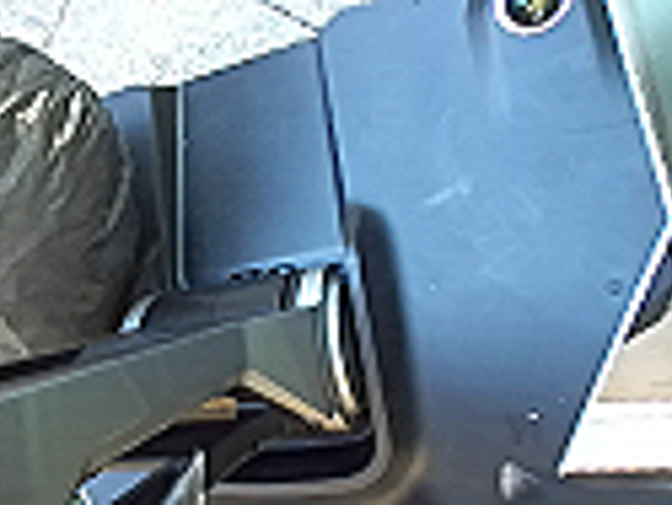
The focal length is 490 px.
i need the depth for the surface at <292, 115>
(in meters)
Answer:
approx. 0.488 m
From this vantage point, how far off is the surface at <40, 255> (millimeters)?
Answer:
approx. 314 mm
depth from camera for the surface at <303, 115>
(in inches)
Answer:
approx. 19.1 in
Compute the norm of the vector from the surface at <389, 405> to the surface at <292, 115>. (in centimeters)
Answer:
approx. 29.1 cm
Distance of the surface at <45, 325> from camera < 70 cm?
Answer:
yes
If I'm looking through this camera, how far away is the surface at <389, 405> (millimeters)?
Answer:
approx. 389 mm
